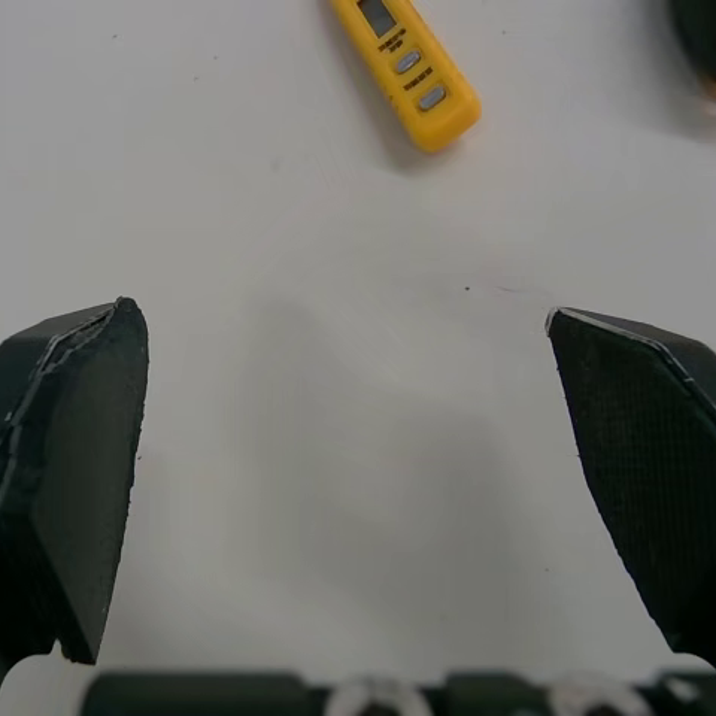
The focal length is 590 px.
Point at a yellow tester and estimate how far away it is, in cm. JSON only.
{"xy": [431, 97], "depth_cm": 15.4}
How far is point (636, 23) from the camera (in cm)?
16.3
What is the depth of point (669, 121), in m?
0.15
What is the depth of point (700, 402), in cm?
6.4
